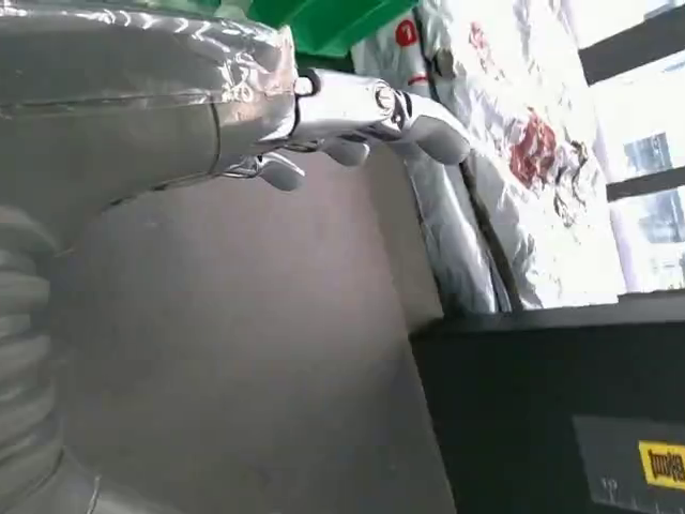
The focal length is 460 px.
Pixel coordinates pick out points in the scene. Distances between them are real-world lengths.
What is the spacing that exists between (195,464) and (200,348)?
0.139 feet

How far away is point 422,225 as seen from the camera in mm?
317

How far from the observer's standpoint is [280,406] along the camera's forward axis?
8.04 inches

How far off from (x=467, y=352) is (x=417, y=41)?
0.675 ft

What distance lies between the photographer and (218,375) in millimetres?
184

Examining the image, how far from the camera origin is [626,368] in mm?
198

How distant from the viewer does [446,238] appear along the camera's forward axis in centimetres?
31.1

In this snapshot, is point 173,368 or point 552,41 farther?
point 552,41

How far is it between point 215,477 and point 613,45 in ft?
7.214

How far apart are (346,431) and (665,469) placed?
0.145m

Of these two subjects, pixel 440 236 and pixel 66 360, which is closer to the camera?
pixel 66 360

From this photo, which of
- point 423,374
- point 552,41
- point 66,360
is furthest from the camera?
point 552,41

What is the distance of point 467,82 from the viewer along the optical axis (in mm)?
301

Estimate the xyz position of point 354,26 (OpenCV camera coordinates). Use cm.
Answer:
(0.8, -14.0, 27.7)

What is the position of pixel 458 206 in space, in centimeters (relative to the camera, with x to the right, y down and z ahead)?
(7.9, -3.4, 30.8)

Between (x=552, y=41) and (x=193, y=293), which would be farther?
(x=552, y=41)

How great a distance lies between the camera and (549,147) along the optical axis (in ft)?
1.144

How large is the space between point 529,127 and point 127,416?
315 millimetres

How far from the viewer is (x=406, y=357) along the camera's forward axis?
0.279 meters

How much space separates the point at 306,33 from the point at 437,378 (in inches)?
8.65

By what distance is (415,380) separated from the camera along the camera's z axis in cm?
28.2

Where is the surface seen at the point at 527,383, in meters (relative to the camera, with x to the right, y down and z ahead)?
(0.095, 0.066, 0.232)

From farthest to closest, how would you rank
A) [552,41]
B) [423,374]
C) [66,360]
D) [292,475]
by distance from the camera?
[552,41], [423,374], [292,475], [66,360]
